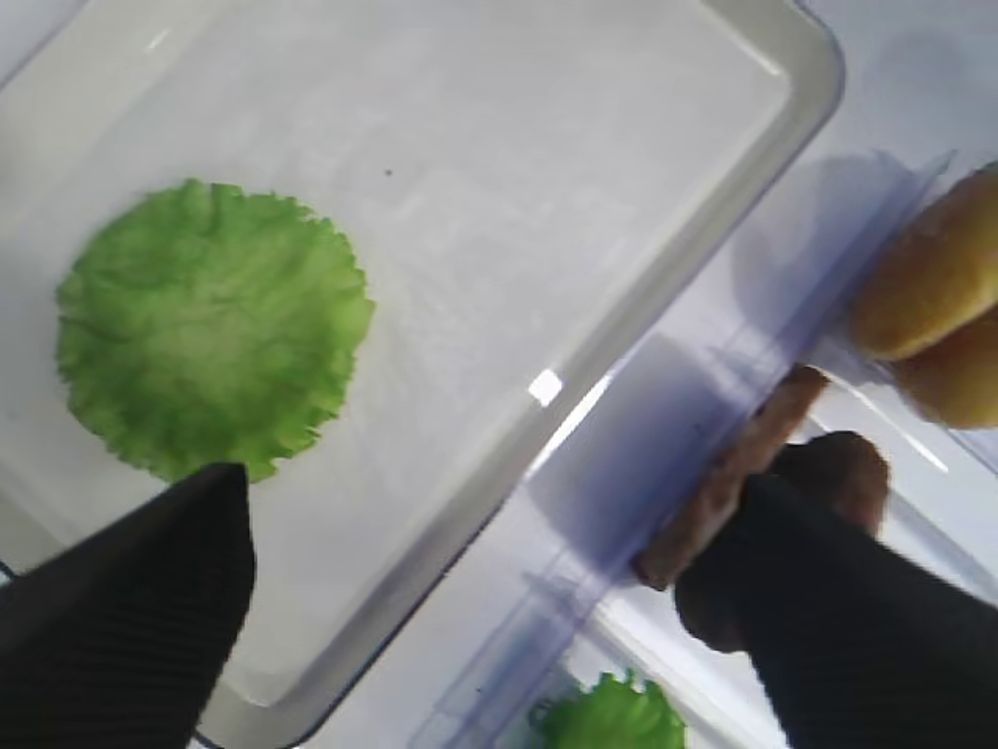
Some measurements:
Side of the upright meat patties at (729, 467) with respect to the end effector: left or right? right
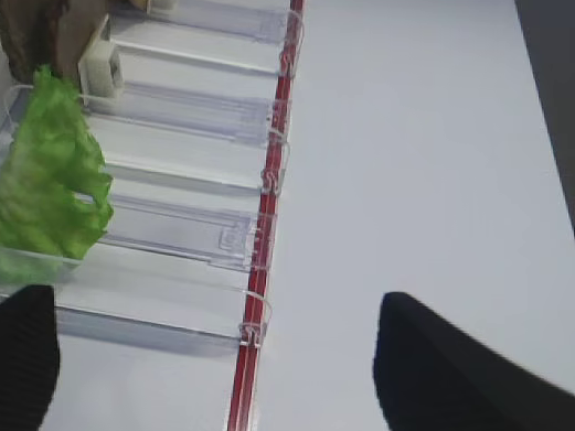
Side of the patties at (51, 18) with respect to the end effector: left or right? left
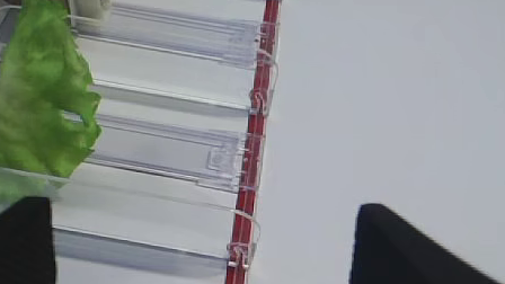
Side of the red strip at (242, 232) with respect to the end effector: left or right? right
